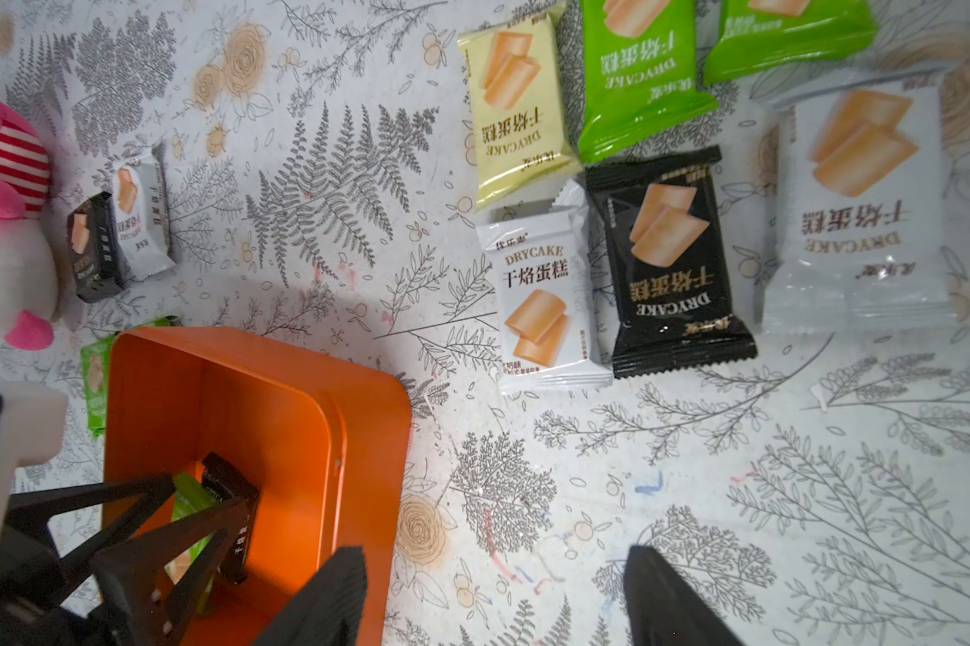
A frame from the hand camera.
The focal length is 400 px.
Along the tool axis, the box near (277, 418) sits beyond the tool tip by 6 in.
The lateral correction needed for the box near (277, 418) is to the left.
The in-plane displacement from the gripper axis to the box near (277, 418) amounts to 6 in to the left and 3 in down.
